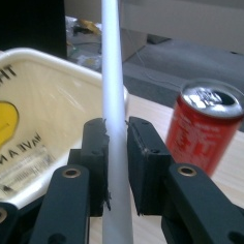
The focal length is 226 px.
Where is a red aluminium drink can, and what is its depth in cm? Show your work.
Location: (206, 126)
Endpoints: (174, 108), (233, 138)
Size in pixels = √((233 - 174)² + (138 - 108)²) = 66 px
Physical size ≈ 5.4 cm
Distance from the camera = focal length × physical size / size in pixels = 226 × 5.4 / 66 = 18.5 cm
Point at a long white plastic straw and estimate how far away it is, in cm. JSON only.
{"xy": [112, 80], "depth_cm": 11.6}
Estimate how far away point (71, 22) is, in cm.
242.9
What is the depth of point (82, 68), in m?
0.23
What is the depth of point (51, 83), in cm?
26.2
